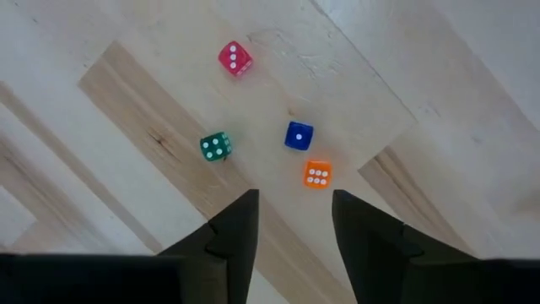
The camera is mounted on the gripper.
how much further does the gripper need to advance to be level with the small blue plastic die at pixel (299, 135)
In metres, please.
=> Roughly 0.046 m.
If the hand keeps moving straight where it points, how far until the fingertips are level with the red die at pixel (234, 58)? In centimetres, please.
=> Looks like 5.5 cm.
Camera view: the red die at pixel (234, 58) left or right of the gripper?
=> I'm going with left.
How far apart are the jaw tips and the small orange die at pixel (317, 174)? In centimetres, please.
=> Distance is 4.4 cm.
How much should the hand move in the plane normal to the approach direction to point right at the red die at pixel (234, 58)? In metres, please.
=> It's 0.029 m left and 0.051 m up.
